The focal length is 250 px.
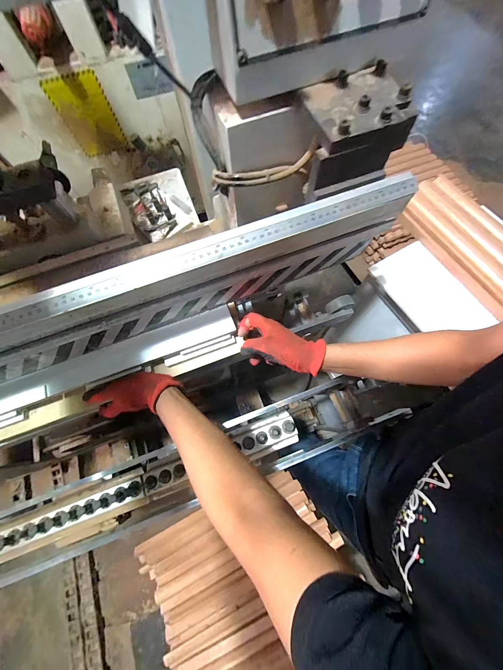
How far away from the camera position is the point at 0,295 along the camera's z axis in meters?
0.481

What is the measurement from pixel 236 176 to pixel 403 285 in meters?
0.476

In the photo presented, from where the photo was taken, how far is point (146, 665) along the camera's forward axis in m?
0.779

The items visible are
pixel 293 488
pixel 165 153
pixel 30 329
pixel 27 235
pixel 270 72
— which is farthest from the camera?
pixel 165 153

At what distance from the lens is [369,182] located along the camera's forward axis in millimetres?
323

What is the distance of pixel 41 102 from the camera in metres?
0.982

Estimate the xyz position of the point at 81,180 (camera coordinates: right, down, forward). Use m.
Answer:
(-0.837, -0.761, 1.229)

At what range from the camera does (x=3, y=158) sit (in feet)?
3.453

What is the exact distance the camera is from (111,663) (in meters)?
0.915

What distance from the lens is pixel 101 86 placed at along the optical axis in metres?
0.991

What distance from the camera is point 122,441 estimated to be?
1020 mm

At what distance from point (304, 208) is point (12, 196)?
48.5 cm

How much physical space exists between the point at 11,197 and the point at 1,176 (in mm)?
32

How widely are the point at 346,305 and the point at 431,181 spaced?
51.2 centimetres

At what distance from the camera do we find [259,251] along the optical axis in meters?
0.323

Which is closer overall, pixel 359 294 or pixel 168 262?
pixel 168 262

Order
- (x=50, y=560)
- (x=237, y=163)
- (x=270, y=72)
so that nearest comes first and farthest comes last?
1. (x=270, y=72)
2. (x=237, y=163)
3. (x=50, y=560)

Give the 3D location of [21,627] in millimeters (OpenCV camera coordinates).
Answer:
(-885, 1127, 961)

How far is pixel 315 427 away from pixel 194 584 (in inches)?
24.32

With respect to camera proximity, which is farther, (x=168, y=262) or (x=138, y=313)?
(x=138, y=313)

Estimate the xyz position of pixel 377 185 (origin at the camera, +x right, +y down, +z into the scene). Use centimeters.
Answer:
(16.4, -19.4, 32.4)

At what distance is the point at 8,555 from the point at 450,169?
2286mm

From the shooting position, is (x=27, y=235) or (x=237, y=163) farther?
(x=27, y=235)
